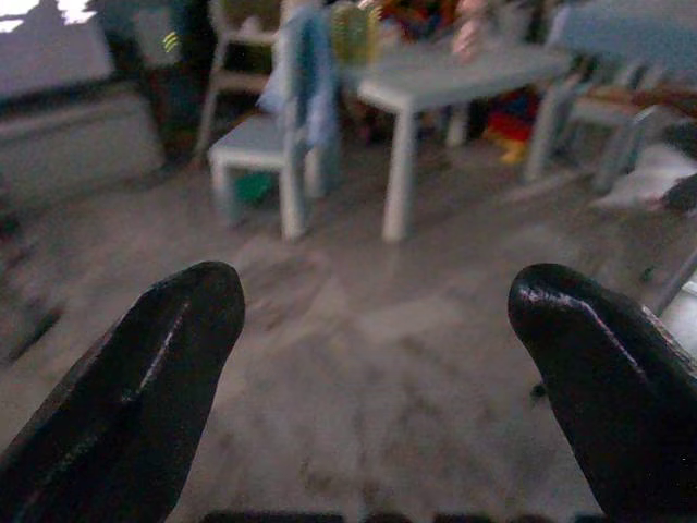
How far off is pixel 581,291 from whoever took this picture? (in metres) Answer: Looks like 0.083 metres.
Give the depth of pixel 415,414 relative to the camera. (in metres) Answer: The depth is 0.937 metres.
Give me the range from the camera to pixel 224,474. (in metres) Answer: That's 0.860 metres.
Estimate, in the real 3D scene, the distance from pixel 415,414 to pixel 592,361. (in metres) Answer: My estimate is 0.919 metres.
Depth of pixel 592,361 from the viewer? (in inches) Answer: I'd say 3.0 inches.
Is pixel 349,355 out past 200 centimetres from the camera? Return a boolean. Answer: false
